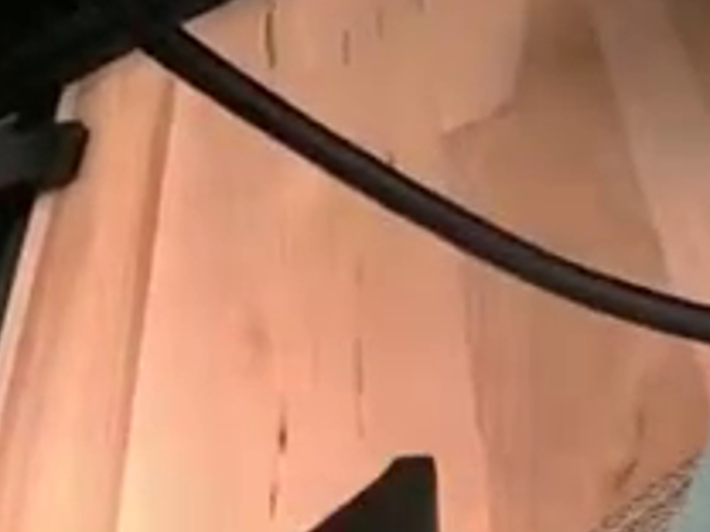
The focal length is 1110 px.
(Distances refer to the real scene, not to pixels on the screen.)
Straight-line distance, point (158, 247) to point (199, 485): 0.087 metres.
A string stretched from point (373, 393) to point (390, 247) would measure 0.041 metres.
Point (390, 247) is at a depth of 0.257 metres.
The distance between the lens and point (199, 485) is 0.242 metres.
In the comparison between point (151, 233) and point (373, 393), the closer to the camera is point (373, 393).
